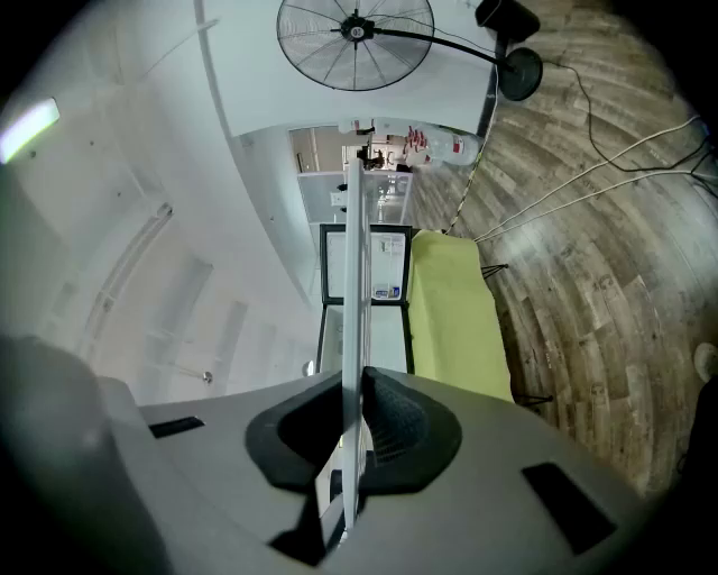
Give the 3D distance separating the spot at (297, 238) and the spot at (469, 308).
3.88 meters
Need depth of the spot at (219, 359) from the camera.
2.46 meters
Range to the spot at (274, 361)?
3.51 meters
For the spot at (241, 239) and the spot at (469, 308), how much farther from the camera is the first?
1.36 meters
